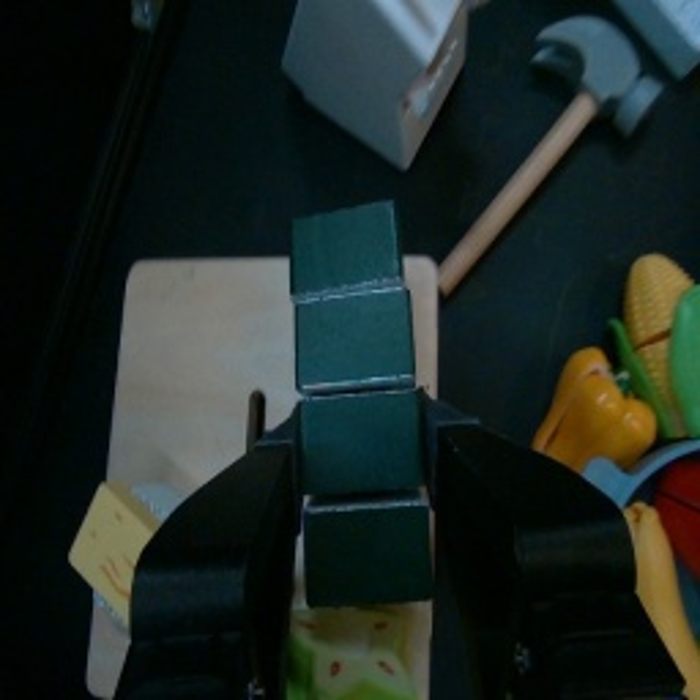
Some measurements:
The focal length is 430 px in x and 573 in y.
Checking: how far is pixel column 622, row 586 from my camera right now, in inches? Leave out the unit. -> 2.8
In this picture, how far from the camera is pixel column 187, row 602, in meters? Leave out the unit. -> 0.069
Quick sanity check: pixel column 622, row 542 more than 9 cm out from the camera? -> No.
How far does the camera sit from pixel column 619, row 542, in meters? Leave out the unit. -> 0.072
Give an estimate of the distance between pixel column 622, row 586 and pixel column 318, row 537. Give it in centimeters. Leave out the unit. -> 7.3
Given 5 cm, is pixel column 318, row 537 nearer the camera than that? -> No.
